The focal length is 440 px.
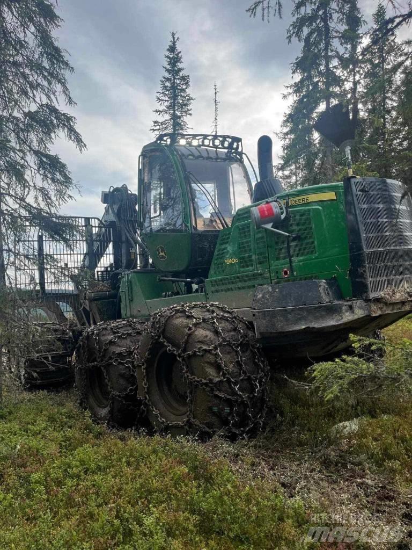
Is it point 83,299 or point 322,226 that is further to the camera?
point 83,299

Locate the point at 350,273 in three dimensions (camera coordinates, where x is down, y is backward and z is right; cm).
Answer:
(-1, -462, 151)

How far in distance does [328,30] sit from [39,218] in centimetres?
1294

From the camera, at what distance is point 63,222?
23.2 ft

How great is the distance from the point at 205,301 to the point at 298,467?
8.63 feet

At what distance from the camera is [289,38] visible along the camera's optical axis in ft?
49.3

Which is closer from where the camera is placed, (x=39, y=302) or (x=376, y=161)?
(x=39, y=302)

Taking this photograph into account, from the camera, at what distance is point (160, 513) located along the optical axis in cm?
286

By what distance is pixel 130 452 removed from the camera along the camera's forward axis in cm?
392

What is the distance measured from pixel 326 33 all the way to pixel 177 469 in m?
15.7

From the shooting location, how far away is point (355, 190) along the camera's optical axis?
4727 mm

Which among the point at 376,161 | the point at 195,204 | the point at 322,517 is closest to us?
the point at 322,517

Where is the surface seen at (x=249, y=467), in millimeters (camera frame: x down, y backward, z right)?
(1540, -3545, 347)

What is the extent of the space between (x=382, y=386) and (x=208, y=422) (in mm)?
1582

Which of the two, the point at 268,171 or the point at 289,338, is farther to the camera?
the point at 268,171

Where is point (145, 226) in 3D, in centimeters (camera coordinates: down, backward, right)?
(-77, -700, -97)

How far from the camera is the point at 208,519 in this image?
9.43 feet

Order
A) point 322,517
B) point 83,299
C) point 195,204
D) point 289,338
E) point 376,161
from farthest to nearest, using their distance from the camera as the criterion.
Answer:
point 376,161
point 83,299
point 195,204
point 289,338
point 322,517

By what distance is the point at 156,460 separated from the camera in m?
3.70

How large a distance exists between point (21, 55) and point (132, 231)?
3793mm

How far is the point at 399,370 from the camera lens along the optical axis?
10.7ft

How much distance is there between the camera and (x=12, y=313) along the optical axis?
6.21 m

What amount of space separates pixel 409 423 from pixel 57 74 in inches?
285
